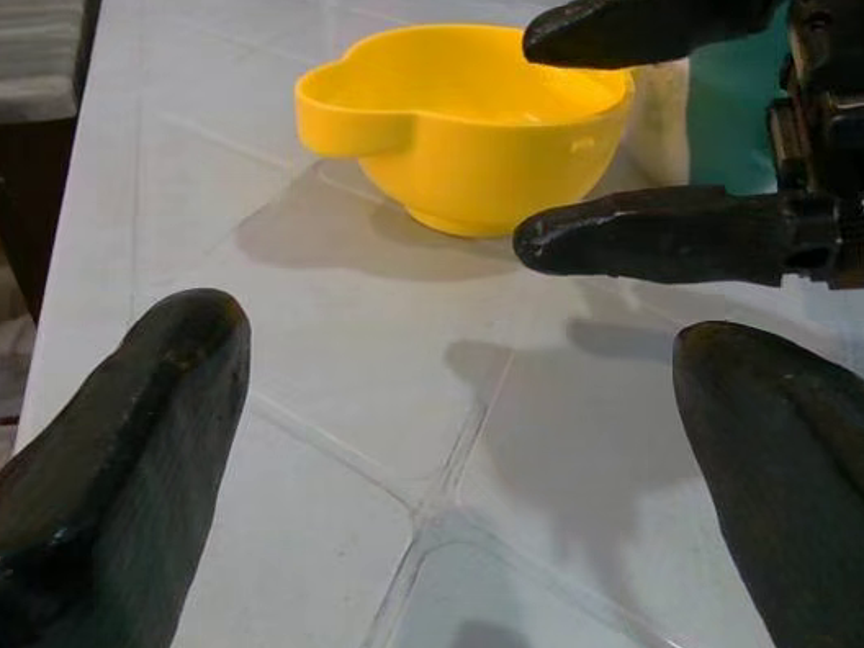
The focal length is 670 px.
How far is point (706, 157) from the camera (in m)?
0.276
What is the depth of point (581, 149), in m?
0.214
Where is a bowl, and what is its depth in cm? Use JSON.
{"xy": [481, 138], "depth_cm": 20.7}
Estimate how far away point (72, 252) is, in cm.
23.4
